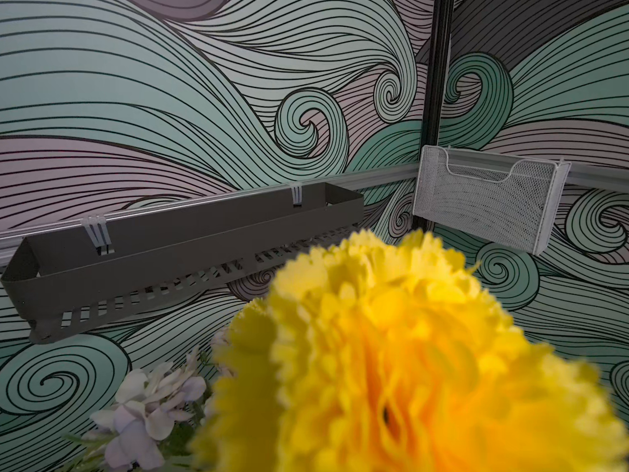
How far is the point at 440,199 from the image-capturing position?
0.589 m

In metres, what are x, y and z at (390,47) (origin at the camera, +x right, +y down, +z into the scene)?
(0.154, -0.354, 0.559)

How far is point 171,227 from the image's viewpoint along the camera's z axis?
1.352 feet

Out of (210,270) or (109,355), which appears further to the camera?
(109,355)

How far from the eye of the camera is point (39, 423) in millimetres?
434

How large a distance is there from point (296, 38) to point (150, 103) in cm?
24.0

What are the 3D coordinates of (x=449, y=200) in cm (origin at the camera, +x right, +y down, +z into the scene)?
(28.9, -7.0, 57.3)

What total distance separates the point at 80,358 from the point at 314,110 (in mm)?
514

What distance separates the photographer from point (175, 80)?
1.309 ft

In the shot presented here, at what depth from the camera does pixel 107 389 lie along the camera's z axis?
47.1cm

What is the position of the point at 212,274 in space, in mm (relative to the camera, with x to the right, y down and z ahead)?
(-116, 42, 336)

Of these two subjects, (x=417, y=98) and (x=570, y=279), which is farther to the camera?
(x=417, y=98)

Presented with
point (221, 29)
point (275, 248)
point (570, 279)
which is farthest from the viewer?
point (570, 279)

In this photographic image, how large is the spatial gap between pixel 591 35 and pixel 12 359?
945mm

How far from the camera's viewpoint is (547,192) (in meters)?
0.433

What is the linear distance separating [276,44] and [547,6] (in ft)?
1.520

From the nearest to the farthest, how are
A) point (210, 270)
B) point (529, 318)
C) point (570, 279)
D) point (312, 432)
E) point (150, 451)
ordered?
1. point (312, 432)
2. point (150, 451)
3. point (210, 270)
4. point (570, 279)
5. point (529, 318)

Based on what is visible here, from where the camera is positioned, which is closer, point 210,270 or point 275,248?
point 210,270

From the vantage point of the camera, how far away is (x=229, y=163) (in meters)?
0.466

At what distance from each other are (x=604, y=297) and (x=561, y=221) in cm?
14.6

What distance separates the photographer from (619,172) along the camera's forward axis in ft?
1.310

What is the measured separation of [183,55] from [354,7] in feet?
0.995

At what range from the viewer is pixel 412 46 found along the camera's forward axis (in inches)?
23.14
